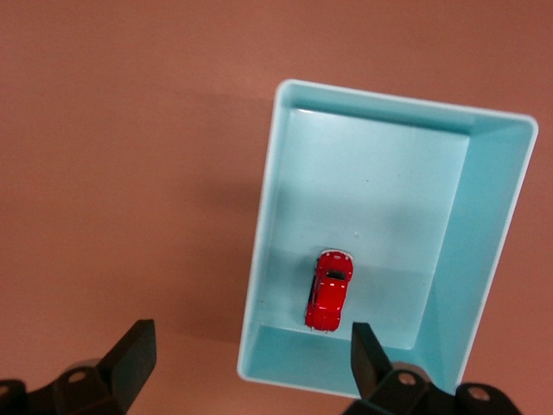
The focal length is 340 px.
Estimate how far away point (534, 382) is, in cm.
45.9
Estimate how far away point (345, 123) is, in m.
0.405
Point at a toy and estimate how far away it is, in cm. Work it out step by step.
Location: (329, 290)
Edge pixels: (320, 330), (339, 250)
Size in pixels = sqrt((339 - 320)^2 + (330 - 250)^2) = 82 px
Actual size: about 10.6 cm
Depth = focal length * actual size / size in pixels = 340 * 10.6 / 82 = 44.0 cm
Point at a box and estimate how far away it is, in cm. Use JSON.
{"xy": [484, 224], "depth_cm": 35.3}
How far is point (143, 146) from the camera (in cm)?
42.5
